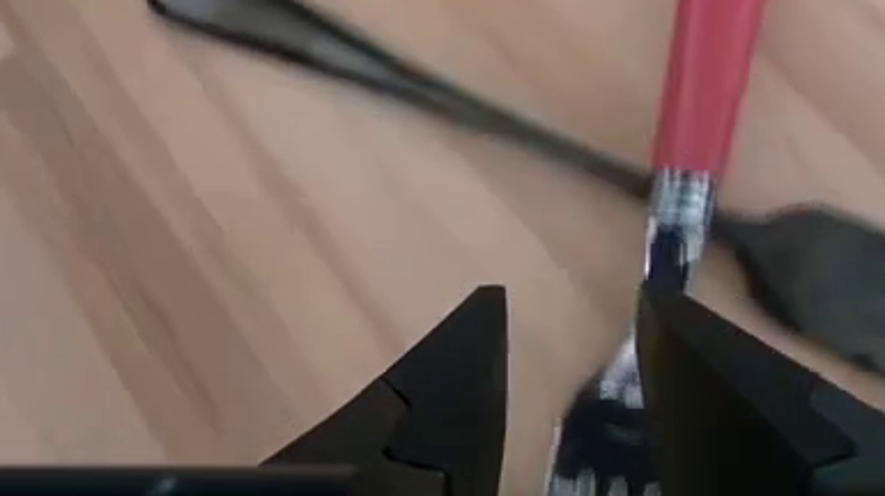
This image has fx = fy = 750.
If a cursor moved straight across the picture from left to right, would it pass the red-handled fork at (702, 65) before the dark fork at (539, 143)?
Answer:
No
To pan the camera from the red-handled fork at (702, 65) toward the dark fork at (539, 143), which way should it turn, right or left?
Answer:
Left
